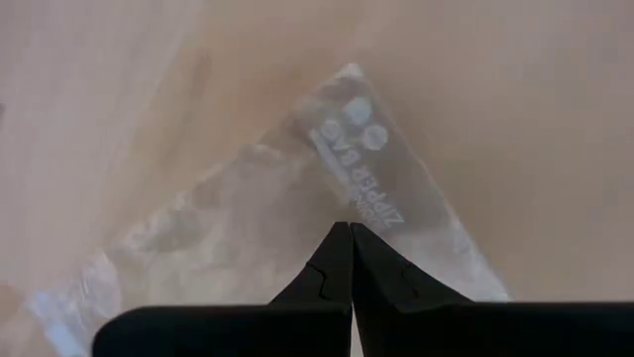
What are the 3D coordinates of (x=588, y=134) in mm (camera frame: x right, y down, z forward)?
(81, -14, 95)

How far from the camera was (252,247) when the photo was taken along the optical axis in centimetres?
10.8

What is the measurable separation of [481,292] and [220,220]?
9.0 cm

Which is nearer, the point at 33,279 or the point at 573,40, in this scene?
the point at 573,40

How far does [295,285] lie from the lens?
64 millimetres

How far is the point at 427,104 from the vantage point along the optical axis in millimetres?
96

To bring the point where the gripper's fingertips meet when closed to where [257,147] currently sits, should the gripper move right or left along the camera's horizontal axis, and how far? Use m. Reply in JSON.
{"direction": "left", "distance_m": 0.030}

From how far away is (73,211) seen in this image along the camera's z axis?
109mm

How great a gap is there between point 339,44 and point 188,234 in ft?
0.257

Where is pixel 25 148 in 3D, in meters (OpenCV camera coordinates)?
(-0.098, -0.011, 0.106)

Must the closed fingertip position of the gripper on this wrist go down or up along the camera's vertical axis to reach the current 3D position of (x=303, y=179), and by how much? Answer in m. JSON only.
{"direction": "up", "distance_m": 0.020}

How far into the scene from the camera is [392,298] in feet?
0.192

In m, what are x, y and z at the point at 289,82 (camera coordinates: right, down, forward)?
(-0.009, -0.030, 0.097)

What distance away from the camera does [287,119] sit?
3.90 inches

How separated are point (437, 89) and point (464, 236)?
0.047 m

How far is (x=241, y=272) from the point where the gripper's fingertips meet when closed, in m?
0.039

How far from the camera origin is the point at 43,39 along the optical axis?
0.099 metres

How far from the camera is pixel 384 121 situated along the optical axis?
98 millimetres

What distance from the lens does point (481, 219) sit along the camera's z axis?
0.102m

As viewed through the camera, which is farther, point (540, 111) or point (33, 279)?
point (33, 279)

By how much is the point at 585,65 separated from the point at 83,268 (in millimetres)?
174

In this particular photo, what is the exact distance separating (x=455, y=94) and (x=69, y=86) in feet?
0.395

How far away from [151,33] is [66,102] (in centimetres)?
3.6

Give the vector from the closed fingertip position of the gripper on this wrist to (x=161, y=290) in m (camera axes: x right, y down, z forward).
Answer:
(-0.066, 0.019, 0.003)
